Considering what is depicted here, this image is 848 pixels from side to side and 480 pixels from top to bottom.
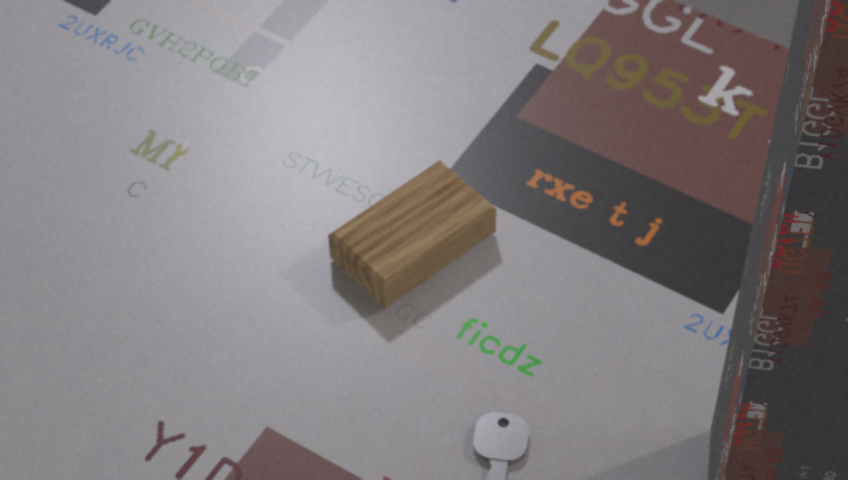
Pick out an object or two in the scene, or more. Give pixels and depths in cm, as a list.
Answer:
- block (412,233): 65.5 cm

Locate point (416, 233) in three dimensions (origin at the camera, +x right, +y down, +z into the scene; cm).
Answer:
(-0.3, -0.2, 65.5)

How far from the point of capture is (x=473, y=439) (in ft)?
2.022

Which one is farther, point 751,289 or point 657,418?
point 657,418

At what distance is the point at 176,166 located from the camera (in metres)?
0.697

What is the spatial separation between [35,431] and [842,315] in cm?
28.8

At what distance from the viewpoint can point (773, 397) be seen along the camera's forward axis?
1.658 ft

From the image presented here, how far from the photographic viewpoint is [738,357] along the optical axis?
53.4 cm

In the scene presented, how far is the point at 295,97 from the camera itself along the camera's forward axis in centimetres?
71.8

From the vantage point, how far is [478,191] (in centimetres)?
68.7

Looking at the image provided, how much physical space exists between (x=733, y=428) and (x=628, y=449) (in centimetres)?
9.5

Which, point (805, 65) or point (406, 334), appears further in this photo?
point (406, 334)

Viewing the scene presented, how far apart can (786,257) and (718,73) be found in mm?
277

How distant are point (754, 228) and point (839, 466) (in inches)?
2.87

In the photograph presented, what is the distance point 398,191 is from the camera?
667 mm

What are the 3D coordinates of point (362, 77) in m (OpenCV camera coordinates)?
(-0.024, -0.064, 0.724)

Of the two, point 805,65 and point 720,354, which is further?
point 720,354

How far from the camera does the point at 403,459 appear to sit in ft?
2.019
